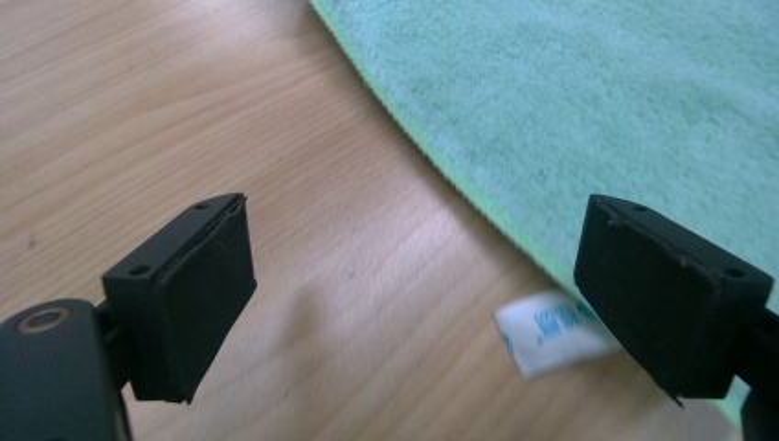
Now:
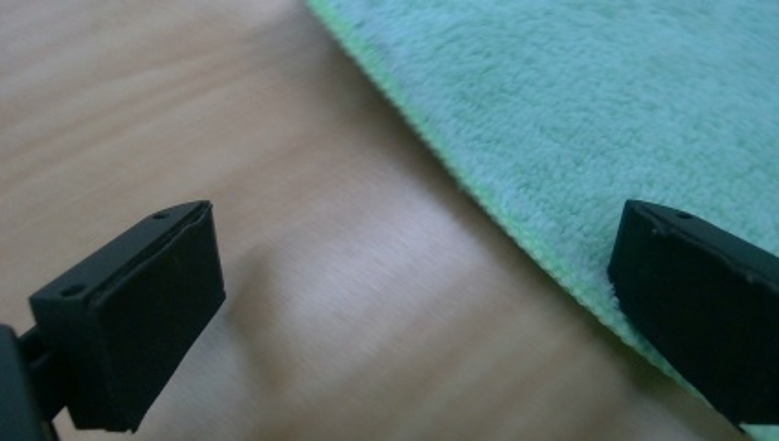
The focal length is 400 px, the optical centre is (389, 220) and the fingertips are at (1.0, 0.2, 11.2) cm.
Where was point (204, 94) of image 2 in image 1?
[227, 117]
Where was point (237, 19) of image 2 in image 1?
[249, 57]
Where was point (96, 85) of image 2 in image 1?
[136, 115]
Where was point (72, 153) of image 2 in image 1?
[124, 170]
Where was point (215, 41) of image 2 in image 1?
[231, 75]
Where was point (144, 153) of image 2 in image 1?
[183, 165]
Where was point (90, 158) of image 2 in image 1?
[140, 173]
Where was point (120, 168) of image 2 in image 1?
[165, 179]
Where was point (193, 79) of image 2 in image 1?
[217, 106]
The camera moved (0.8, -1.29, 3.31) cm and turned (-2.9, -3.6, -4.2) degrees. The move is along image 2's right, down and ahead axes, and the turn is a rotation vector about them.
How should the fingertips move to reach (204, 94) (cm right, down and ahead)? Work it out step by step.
Match in image 1: (227, 117)
Lens distortion: small
Corrected for the turn = (227, 117) rotated by (2.9, 3.6, 4.2) degrees = (262, 87)
Shift in x = 262 - 204 = 58 px
Pixels from centre = 262 - 389 = -127 px
Depth = (focal length * move right - pixels from centre * move ahead) / shift = (400 * 0.8 - (-127) * 3.31) / 58 = (320 - (-420.37)) / 58 = 740.37 / 58 = 12.8 cm
Right of the camera = (x - centre x) * depth / focal length = (204 - 389) * 12.8 / 400 = -5.9 cm
Down from the camera = (y - centre y) * depth / focal length = (94 - 220) * 12.8 / 400 = -4.0 cm
From the fingertips = (right, down, depth) - fingertips = (-5.9, -4.0, 12.8) - (1.0, 0.2, 11.2) = (-6.9, -4.2, 1.6) cm
Between the fingers? no
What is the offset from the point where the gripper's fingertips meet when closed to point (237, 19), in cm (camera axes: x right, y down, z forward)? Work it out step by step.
Match in image 1: (249, 57)
Lens distortion: small
Corrected for the turn = (249, 57) rotated by (2.9, 3.6, 4.2) degrees = (287, 27)
Shift in x = 287 - 237 = 50 px
Pixels from centre = 287 - 389 = -102 px
Depth = (focal length * move right - pixels from centre * move ahead) / shift = (400 * 0.8 - (-102) * 3.31) / 50 = (320 - (-337.62)) / 50 = 657.62 / 50 = 13.2 cm
Right of the camera = (x - centre x) * depth / focal length = (237 - 389) * 13.2 / 400 = -5.0 cm
Down from the camera = (y - centre y) * depth / focal length = (19 - 220) * 13.2 / 400 = -6.6 cm
From the fingertips = (right, down, depth) - fingertips = (-5.0, -6.6, 13.2) - (1.0, 0.2, 11.2) = (-6.0, -6.8, 2.0) cm
Between the fingers? no
